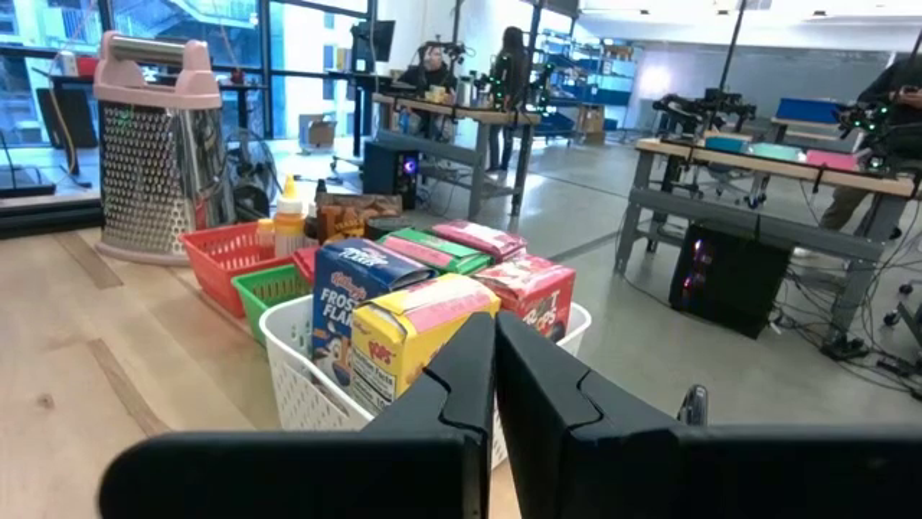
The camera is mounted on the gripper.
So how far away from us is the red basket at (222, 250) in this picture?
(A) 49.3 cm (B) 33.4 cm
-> A
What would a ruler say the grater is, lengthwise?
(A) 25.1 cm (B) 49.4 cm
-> A
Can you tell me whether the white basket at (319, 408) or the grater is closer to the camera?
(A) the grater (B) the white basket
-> B
